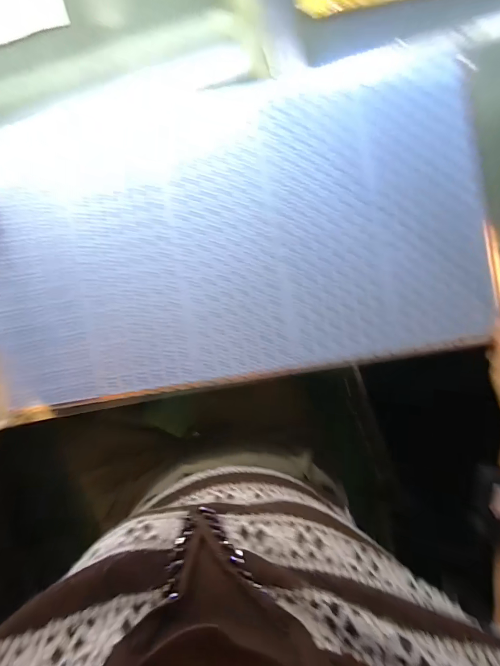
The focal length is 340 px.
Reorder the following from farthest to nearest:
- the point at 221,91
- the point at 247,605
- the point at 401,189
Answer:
the point at 221,91 > the point at 401,189 > the point at 247,605

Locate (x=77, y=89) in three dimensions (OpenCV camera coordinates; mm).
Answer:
(-226, -315, 443)

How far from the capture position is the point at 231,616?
0.625 feet

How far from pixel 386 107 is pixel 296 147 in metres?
0.109

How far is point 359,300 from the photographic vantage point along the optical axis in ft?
1.364

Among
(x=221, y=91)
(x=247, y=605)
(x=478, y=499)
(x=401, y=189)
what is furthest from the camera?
(x=221, y=91)

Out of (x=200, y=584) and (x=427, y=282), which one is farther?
(x=427, y=282)

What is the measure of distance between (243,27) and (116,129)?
20.5 cm

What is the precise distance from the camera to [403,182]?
16.20 inches

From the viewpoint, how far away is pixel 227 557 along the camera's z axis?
219 millimetres

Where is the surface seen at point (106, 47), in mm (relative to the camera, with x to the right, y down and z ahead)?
(-183, -360, 435)

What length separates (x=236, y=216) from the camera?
419 mm

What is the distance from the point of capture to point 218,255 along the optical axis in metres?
0.415

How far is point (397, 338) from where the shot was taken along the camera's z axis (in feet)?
1.368

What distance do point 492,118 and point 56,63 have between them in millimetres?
689

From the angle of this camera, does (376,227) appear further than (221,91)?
No

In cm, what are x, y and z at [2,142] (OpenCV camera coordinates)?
(-31.9, -24.4, 43.4)

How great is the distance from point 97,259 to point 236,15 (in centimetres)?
35.1

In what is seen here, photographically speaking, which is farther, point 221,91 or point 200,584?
point 221,91

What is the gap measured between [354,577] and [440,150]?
0.438 metres

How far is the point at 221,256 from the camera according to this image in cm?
41.5

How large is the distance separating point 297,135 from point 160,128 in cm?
19.2

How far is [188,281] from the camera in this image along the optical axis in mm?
418
